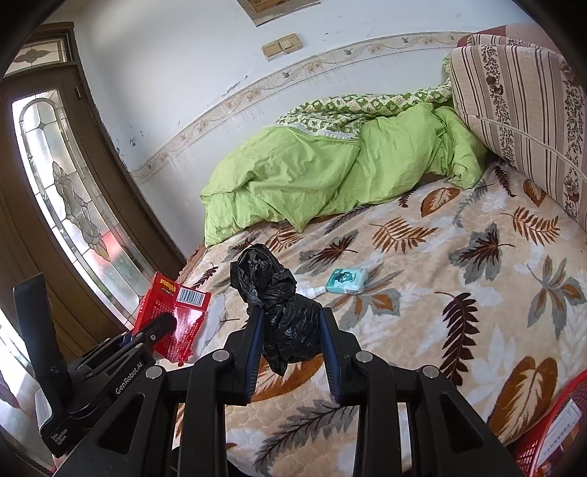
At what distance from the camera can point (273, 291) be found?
12.0 cm

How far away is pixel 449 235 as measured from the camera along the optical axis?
386 mm

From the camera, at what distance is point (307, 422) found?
0.773 ft

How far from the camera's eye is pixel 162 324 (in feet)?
0.58

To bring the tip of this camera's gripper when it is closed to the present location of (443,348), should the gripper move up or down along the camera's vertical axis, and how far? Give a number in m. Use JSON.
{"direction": "down", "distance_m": 0.091}

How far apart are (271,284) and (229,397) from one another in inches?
2.65

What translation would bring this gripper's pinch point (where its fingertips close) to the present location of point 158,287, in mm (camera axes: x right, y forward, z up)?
(-134, 70, 2)

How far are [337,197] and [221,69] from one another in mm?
829

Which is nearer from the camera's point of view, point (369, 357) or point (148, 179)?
point (369, 357)

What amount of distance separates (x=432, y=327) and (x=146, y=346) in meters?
0.34

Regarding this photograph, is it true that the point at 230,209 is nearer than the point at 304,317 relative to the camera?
No

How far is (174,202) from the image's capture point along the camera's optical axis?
1163 mm

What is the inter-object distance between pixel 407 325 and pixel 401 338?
0.03 metres

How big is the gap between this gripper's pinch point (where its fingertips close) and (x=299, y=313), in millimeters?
15

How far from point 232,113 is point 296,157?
0.50 meters

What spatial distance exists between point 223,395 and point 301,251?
1.766 feet

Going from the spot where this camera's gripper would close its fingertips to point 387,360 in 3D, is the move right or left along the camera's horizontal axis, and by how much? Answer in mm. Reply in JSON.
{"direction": "right", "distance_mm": 135}

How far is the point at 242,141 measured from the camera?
3.102ft

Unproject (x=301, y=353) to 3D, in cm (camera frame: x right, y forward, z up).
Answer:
(0.7, 11.2, -5.4)

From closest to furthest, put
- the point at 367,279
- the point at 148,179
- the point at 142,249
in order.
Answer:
1. the point at 367,279
2. the point at 142,249
3. the point at 148,179

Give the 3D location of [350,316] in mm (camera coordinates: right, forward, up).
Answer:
(105, 367, -108)

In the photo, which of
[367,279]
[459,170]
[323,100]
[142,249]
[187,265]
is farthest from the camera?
[142,249]

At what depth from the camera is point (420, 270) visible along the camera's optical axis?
0.36 metres

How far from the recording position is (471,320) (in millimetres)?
233

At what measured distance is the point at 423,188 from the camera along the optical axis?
59.0cm

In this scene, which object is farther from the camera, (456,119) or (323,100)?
(323,100)

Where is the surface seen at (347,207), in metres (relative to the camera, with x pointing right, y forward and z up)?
(0.180, 0.680, 0.142)
